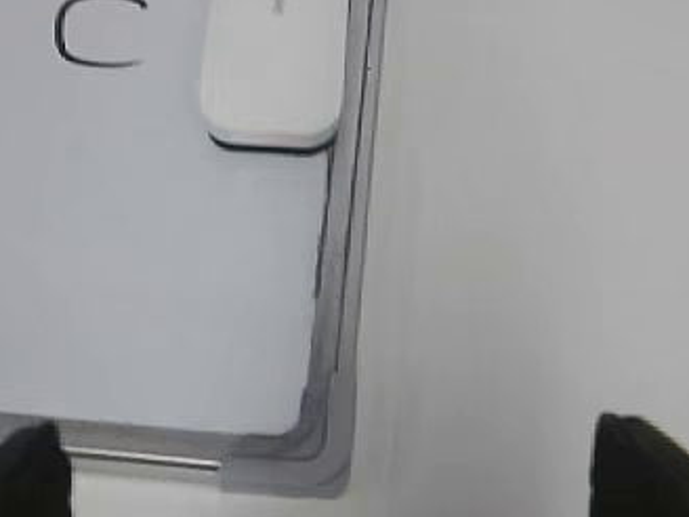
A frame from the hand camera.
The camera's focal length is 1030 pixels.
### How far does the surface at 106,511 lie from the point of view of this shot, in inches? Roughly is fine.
15

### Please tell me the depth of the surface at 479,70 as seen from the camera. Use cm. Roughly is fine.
48

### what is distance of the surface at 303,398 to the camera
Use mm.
385

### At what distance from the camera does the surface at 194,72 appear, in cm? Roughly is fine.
47

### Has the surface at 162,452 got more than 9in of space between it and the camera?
yes

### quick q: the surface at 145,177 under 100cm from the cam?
yes

